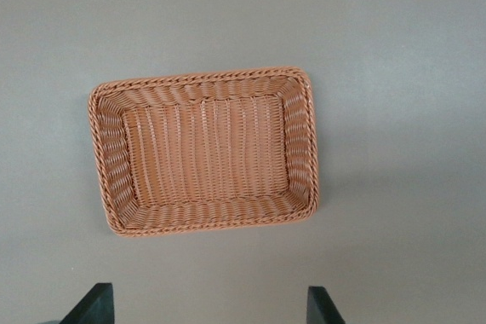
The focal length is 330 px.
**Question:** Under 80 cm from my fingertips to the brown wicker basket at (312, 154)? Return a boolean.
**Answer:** true

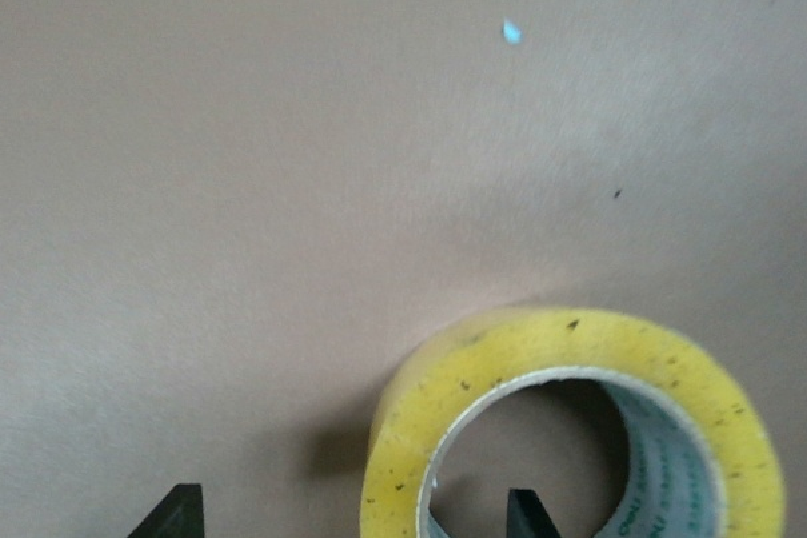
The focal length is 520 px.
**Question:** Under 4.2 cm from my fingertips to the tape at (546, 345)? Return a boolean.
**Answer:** false

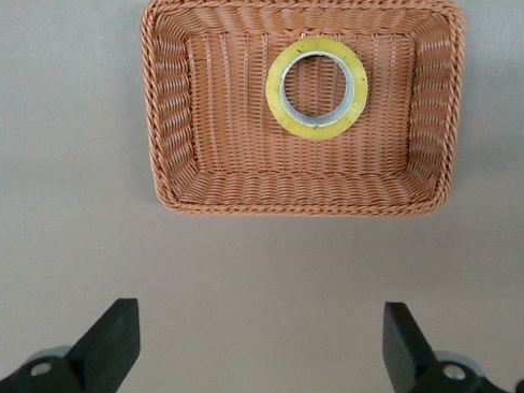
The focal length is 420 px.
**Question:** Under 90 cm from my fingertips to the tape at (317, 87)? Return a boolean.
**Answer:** true

